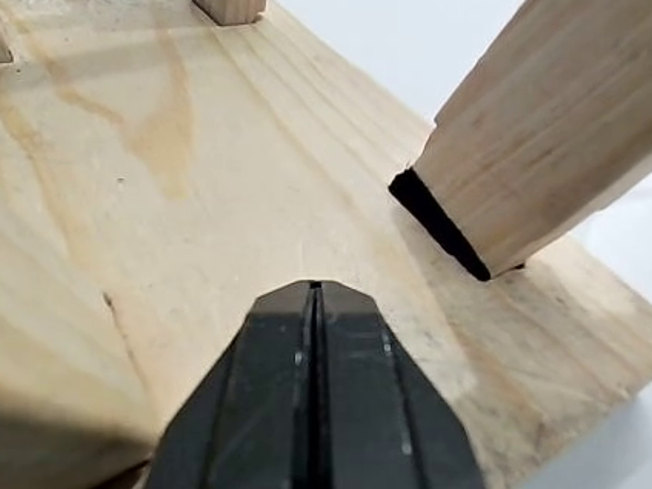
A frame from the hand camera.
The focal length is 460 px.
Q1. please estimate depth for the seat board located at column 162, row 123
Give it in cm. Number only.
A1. 15.7

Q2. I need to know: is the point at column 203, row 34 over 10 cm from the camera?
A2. yes

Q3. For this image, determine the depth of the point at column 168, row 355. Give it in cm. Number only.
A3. 9.7

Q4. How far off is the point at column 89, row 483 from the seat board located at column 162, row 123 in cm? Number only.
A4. 11.5

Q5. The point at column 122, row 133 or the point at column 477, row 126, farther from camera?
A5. point at column 122, row 133

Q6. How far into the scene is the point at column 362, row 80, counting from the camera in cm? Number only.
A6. 19.7

